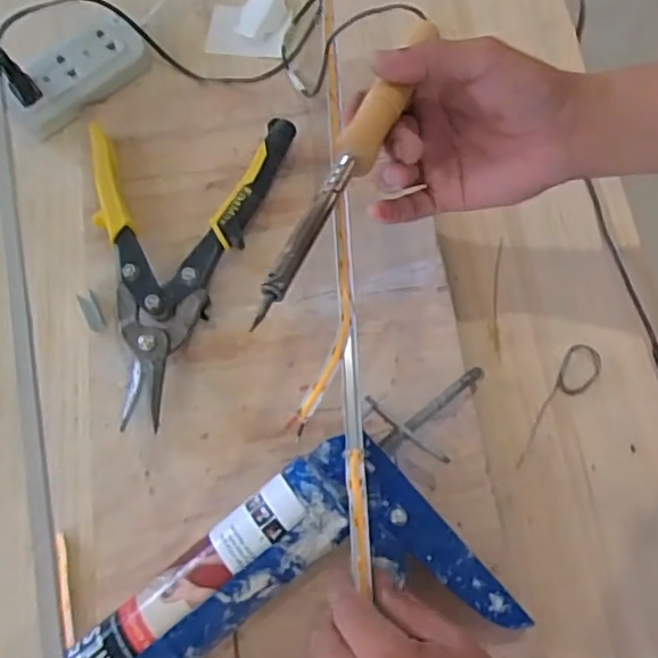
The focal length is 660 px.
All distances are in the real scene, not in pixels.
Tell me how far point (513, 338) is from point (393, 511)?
153 millimetres

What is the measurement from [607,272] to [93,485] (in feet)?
1.247

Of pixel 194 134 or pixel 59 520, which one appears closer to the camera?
pixel 59 520

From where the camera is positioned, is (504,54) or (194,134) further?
(194,134)

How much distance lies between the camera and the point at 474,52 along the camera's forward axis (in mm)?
338

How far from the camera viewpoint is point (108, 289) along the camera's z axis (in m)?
0.475

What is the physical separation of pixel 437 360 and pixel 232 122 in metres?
0.243

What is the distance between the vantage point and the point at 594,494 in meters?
0.417

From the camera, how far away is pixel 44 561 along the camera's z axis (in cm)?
38.3

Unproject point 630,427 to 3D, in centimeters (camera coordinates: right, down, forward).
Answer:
(19.6, 6.4, 43.0)

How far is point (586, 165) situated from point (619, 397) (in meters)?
0.160

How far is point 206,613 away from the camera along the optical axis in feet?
1.175

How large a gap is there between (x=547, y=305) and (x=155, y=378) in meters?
0.272

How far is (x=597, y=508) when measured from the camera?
41.5 centimetres

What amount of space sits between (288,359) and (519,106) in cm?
21.7

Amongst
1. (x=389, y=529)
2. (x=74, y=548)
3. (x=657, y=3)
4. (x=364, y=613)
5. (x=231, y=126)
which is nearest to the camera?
(x=364, y=613)

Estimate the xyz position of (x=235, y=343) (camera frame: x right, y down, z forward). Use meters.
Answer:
(-0.065, 0.010, 0.460)

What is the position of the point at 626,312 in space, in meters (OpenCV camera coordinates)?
(0.204, -0.011, 0.454)

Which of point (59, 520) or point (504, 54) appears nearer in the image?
point (504, 54)

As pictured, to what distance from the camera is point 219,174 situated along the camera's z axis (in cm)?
49.4

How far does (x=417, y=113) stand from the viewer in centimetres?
37.9

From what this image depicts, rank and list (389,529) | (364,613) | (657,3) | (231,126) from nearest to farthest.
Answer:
(364,613) → (389,529) → (231,126) → (657,3)

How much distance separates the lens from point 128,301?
0.449m
